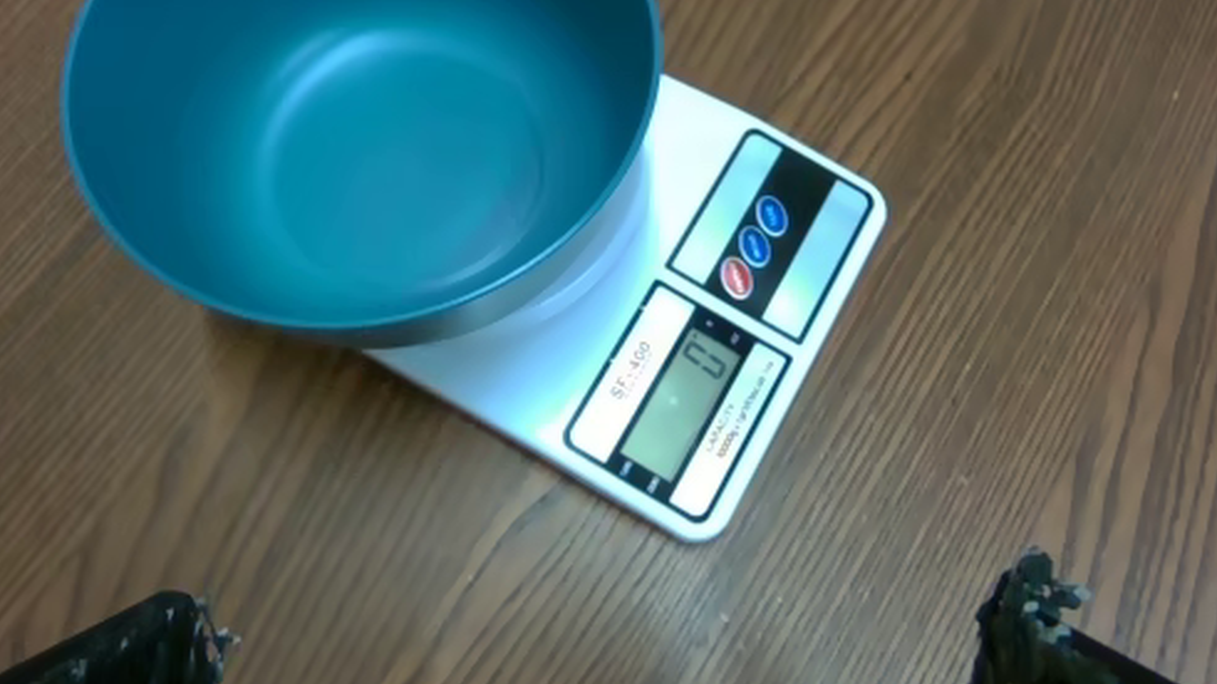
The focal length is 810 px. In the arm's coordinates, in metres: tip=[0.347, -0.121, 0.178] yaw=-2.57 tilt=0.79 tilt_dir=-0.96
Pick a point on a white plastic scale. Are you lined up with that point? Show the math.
White plastic scale: pixel (635, 377)
Spot straight below the gripper: (618, 640)
Offset right in the picture ≈ 0.006 m
Offset up in the picture ≈ 0.085 m
Picture right, in the arm's axes = (cos(yaw), sin(yaw)) = (cos(-2.57), sin(-2.57)) = (-0.841, -0.541)
Picture up, in the arm's axes = (-sin(yaw), cos(yaw)) = (0.541, -0.841)
Move = offset right × picture right + offset up × picture up = 0.006 × (-0.841, -0.541) + 0.085 × (0.541, -0.841) = (0.041, -0.075) m
Target = tip + move = (0.347, -0.121) + (0.041, -0.075) = (0.388, -0.196) m
Distance to move = √(0.041² + (-0.075)²) = 0.085 m
Lined up (within 0.02 m)? 0.085 ≥ 0.02, so no
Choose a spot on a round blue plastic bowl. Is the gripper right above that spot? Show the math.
Round blue plastic bowl: pixel (365, 73)
Spot straight below the gripper: (618, 640)
Offset right in the picture ≈ -0.092 m
Offset up in the picture ≈ 0.193 m
Picture right, in the arm's axes = (cos(yaw), sin(yaw)) = (cos(-2.57), sin(-2.57)) = (-0.841, -0.541)
Picture up, in the arm's axes = (-sin(yaw), cos(yaw)) = (0.541, -0.841)
Move = offset right × picture right + offset up × picture up = -0.092 × (-0.841, -0.541) + 0.193 × (0.541, -0.841) = (0.182, -0.113) m
Target = tip + move = (0.347, -0.121) + (0.182, -0.113) = (0.529, -0.234) m
Distance to move = √(0.182² + (-0.113)²) = 0.214 m
Lined up (within 0.02 m)? 0.214 ≥ 0.02, so no
